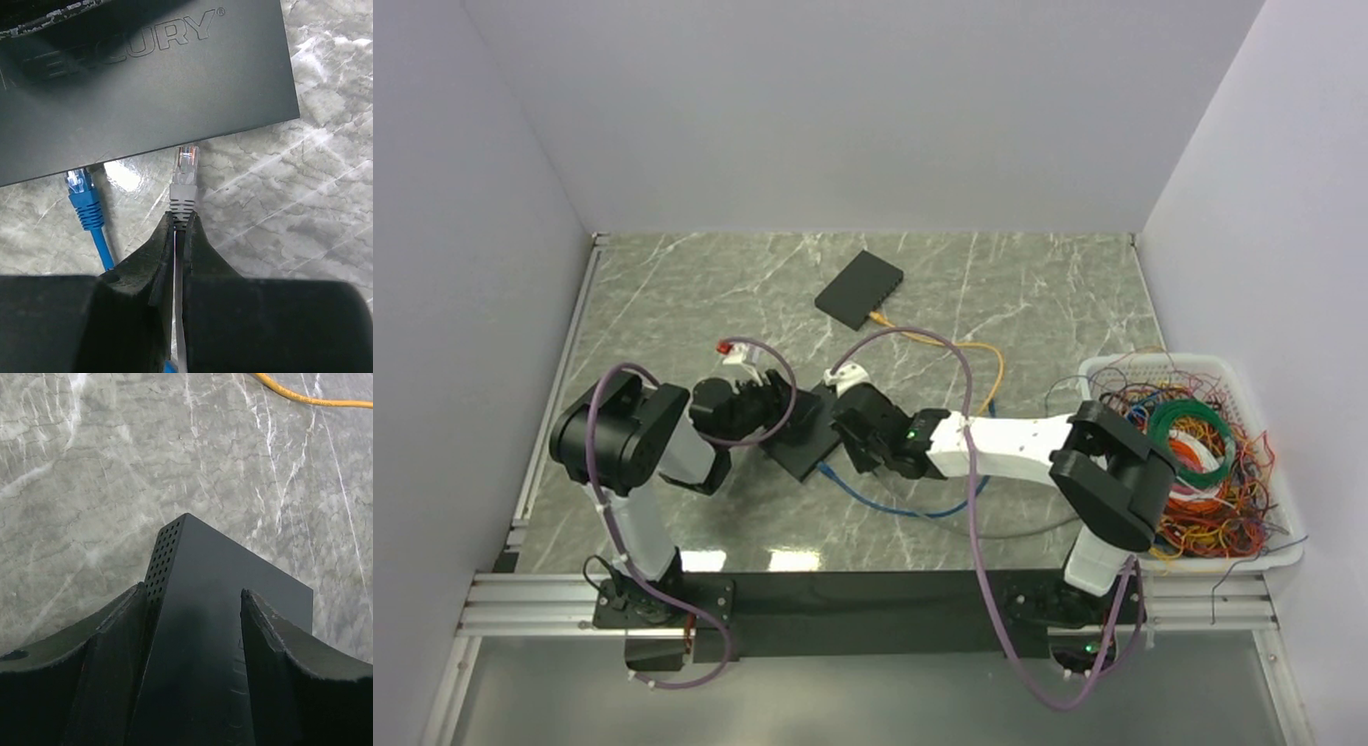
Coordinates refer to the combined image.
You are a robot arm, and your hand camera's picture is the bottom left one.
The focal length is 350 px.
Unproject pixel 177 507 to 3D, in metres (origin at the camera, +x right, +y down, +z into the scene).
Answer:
(-0.005, -0.029, 0.196)

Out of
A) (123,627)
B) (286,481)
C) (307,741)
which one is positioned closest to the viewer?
(307,741)

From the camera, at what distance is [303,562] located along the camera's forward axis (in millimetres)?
253

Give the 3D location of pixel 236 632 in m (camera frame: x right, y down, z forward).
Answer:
(0.023, 0.034, 0.160)

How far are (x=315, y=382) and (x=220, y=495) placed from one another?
0.24 m

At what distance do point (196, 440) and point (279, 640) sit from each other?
16.7 cm

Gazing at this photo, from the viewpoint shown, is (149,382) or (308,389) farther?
(308,389)

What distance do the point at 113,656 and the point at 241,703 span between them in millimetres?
77

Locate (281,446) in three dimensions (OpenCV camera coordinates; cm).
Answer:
(7.9, -9.4, 28.1)

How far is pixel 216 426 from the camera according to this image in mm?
238

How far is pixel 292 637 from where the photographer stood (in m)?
0.09

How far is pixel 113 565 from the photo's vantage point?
164 mm

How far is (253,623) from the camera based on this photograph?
0.359 ft

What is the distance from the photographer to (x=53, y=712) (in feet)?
0.21

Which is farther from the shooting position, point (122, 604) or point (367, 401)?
point (367, 401)

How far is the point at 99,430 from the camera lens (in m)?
0.18

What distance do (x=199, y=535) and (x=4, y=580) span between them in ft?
0.27

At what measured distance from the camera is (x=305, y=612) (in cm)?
19.4

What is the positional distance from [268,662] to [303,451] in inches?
10.37

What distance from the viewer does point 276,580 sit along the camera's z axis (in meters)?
0.19

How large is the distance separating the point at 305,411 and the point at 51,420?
0.25 metres

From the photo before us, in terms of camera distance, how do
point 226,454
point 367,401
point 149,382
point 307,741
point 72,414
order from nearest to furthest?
1. point 307,741
2. point 72,414
3. point 149,382
4. point 226,454
5. point 367,401
